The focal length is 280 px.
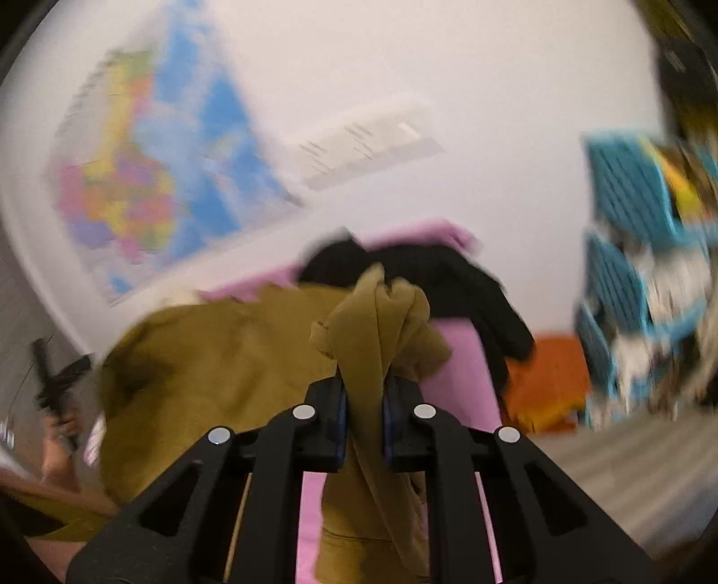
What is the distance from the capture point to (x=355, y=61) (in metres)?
0.332

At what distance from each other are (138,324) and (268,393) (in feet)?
1.296

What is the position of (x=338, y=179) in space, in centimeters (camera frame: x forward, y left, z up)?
(46.9, 3.8, 20.8)

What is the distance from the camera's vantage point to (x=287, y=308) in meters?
0.472

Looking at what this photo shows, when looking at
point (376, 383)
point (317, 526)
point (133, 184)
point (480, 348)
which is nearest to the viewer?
point (376, 383)

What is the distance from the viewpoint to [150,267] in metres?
0.626

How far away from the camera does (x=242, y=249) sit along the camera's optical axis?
0.571m

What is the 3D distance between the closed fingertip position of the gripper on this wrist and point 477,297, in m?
0.276

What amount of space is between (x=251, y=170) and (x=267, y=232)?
0.441 ft

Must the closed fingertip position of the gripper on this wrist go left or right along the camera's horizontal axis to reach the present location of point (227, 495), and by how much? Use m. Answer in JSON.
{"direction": "left", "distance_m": 0.035}

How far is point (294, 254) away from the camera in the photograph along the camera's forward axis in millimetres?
570

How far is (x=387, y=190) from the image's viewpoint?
0.475 m

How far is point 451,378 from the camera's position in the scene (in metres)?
0.286

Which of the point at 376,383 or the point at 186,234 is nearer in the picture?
the point at 376,383

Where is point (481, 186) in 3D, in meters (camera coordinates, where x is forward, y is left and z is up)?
(0.450, -0.226, 0.201)

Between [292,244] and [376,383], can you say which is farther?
[292,244]

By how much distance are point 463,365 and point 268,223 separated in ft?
1.458

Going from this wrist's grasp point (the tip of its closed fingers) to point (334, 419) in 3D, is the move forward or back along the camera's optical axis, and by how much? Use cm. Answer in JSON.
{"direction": "back", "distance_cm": 5.0}

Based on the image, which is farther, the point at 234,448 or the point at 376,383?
the point at 376,383

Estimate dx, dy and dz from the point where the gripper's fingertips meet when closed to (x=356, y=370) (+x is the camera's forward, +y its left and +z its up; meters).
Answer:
(-0.035, 0.002, 0.010)

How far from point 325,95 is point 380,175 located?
177 mm

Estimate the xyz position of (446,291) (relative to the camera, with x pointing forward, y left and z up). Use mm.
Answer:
(368, -120, 5)

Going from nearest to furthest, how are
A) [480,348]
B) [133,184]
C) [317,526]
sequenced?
1. [317,526]
2. [480,348]
3. [133,184]

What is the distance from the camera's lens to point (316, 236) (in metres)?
0.542

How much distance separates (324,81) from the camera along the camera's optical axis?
1.176 feet

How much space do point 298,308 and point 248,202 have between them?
0.242 meters

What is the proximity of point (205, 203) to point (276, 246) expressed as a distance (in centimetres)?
19.0
